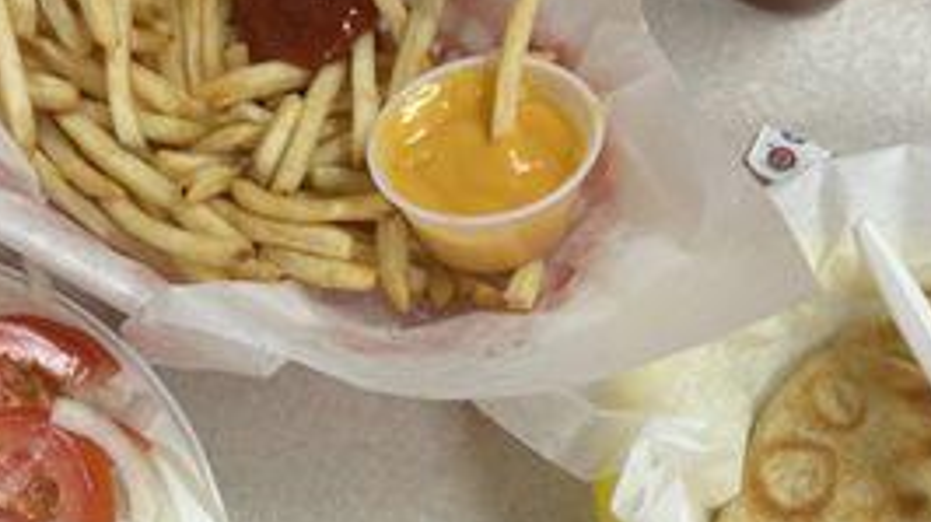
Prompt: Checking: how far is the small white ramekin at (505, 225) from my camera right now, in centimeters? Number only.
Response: 53.0

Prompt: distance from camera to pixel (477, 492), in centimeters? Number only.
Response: 56.9

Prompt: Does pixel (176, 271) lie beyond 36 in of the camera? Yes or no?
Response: no

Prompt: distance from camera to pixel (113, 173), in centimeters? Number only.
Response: 55.4

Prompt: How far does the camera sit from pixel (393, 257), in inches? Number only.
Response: 21.4

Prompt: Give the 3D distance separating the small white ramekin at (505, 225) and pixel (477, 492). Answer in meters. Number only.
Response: 0.082

